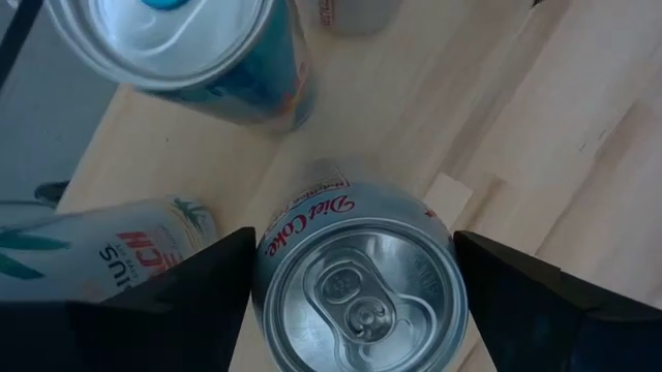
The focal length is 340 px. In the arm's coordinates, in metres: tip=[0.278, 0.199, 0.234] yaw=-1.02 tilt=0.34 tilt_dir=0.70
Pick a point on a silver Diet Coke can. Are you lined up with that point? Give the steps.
Silver Diet Coke can: pixel (360, 277)
Where the gripper would land: (364, 247)
Error right in the picture ≈ -0.001 m
Error up in the picture ≈ -0.004 m
Picture right, in the arm's axes = (cos(yaw), sin(yaw)) = (cos(-1.02), sin(-1.02)) = (0.523, -0.852)
Picture up, in the arm's axes = (-sin(yaw), cos(yaw)) = (0.852, 0.523)
Move = error right × picture right + error up × picture up = -0.001 × (0.523, -0.852) + (-0.004) × (0.852, 0.523) = (-0.004, -0.001) m
New position = tip + move = (0.278, 0.199) + (-0.004, -0.001) = (0.274, 0.198) m
Distance to move = √((-0.004)² + (-0.001)²) = 0.004 m
Lined up (within 0.02 m)? 0.004 < 0.02, so yes
